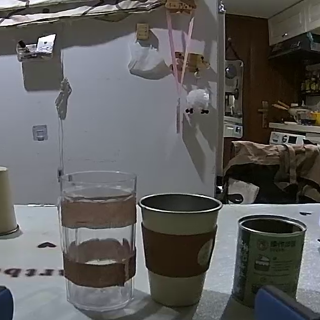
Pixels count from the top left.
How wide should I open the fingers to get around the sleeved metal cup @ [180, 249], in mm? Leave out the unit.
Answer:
66
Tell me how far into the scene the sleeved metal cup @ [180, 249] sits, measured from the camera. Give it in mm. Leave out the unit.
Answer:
344
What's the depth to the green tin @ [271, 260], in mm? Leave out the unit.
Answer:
340
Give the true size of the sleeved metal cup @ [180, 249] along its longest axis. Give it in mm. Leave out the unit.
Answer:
118
